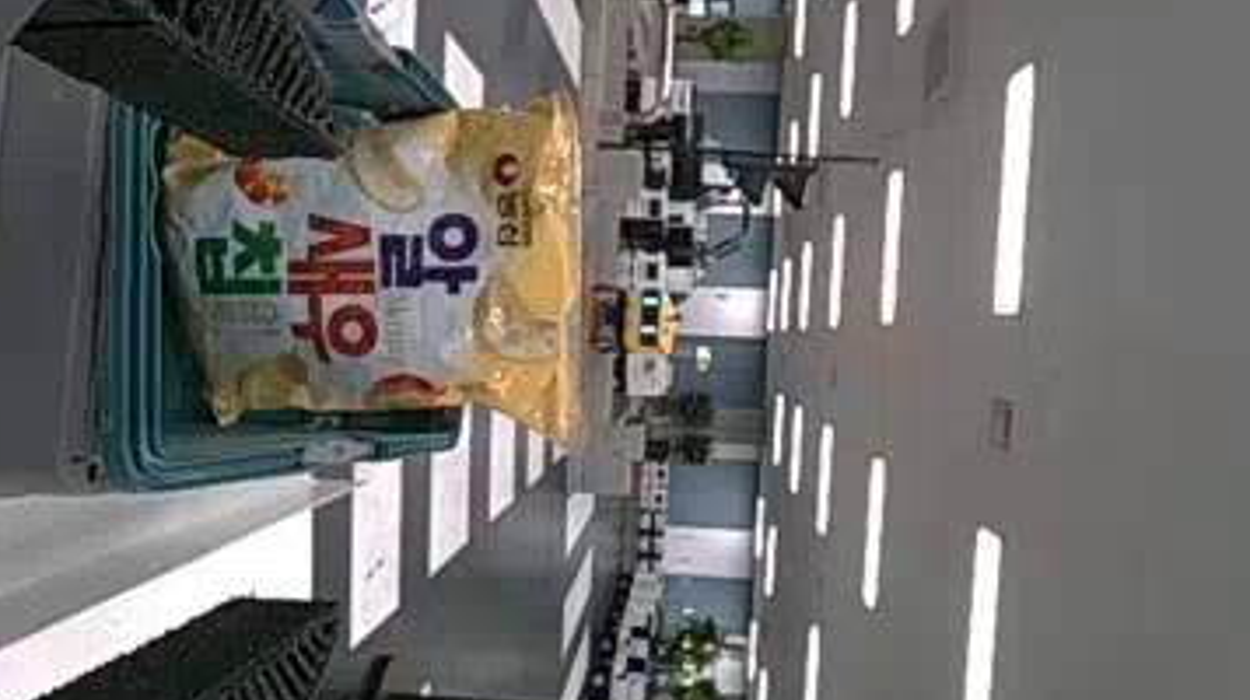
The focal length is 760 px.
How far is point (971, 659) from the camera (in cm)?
411.4
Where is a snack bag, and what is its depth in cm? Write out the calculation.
Position in the image: (376, 267)
Endpoints: (180, 276), (576, 267)
Size in the image = √((576 − 180)² + (276 − 267)²) = 396 px
Real size ≈ 21.4 cm
Depth = focal length × real size / size in the image = 760 × 21.4 / 396 = 41.1 cm
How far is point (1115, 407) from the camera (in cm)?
292.9
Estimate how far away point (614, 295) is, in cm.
717.2
